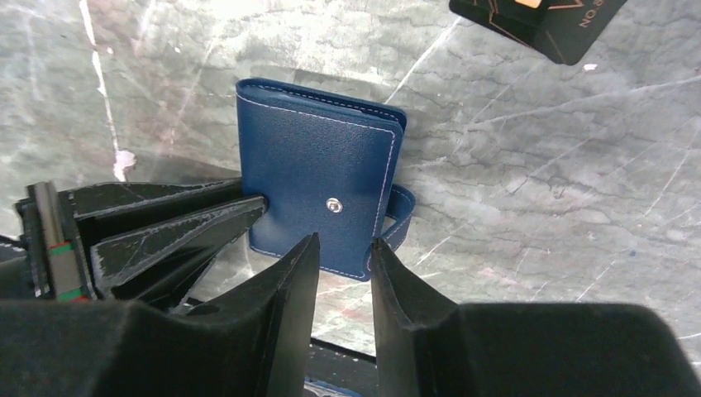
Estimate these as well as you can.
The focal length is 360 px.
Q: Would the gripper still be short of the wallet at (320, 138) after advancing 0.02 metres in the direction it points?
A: yes
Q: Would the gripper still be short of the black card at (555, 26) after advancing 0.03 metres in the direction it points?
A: yes
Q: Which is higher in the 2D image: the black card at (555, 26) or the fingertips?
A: the black card at (555, 26)
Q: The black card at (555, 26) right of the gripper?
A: yes
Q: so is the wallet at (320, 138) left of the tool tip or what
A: yes
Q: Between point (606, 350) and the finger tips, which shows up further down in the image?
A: point (606, 350)
